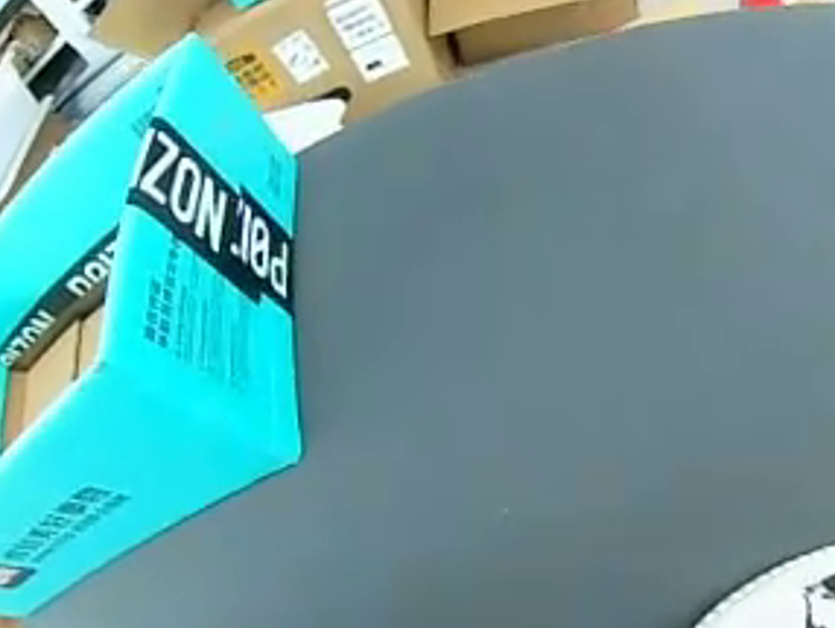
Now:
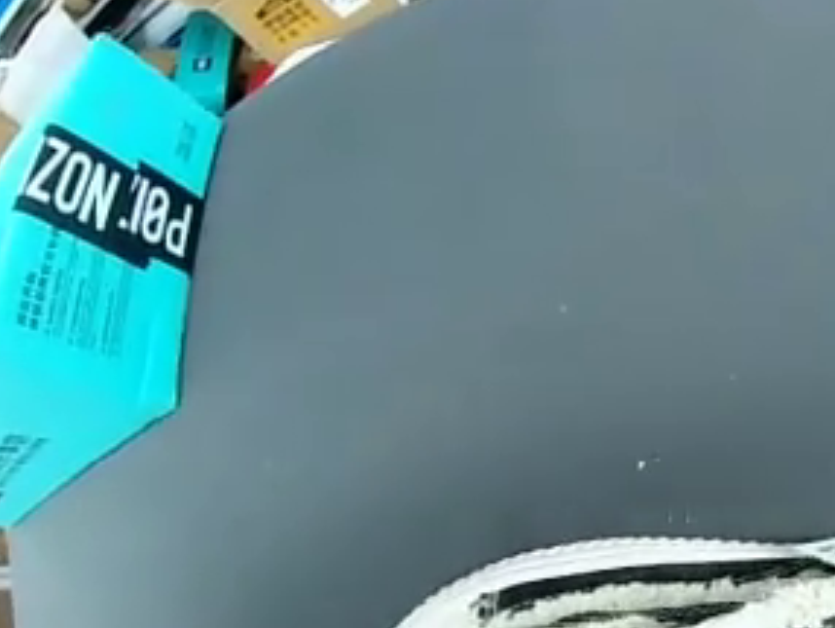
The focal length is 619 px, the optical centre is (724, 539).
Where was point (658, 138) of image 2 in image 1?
[816, 217]
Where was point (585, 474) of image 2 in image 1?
[822, 490]
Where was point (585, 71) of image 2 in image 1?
[732, 150]
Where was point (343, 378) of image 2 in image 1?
[549, 419]
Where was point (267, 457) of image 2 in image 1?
[455, 501]
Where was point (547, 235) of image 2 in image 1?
[744, 294]
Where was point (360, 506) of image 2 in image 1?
[594, 539]
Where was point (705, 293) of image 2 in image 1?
out of view
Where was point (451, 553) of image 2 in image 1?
[705, 570]
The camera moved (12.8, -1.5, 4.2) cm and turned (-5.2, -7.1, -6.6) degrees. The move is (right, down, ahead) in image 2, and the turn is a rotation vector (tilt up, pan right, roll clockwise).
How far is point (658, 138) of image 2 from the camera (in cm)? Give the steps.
Same point in image 1: (816, 217)
Lens distortion: too large to triangulate
Estimated depth ≈ 21.6 cm
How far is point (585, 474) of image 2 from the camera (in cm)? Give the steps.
Same point in image 1: (822, 490)
Lens distortion: small
With the camera's turn undone = (822, 490) rotated by (5.2, 7.1, 6.6) degrees = (913, 447)
Shift in x = 913 − 585 = 328 px
Pixels from centre = 913 − 724 = 189 px
Depth = (focal length × move right − pixels from centre × move ahead) / shift = (619 × 12.8 − 189 × 4.2) / 328 = (7923.2 − 793.8) / 328 = 7129.4 / 328 = 21.7 cm
